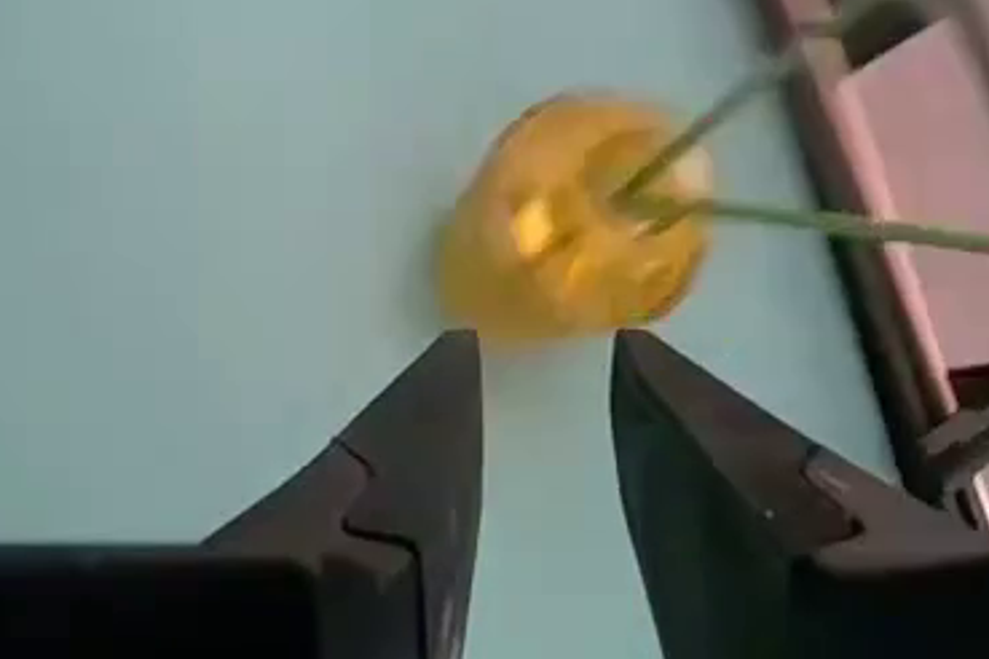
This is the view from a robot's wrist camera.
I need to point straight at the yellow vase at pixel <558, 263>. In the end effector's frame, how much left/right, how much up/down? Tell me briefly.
It's 0.6 inches to the right and 1.7 inches down.
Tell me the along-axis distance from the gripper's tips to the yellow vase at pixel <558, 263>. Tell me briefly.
About 5.4 inches.
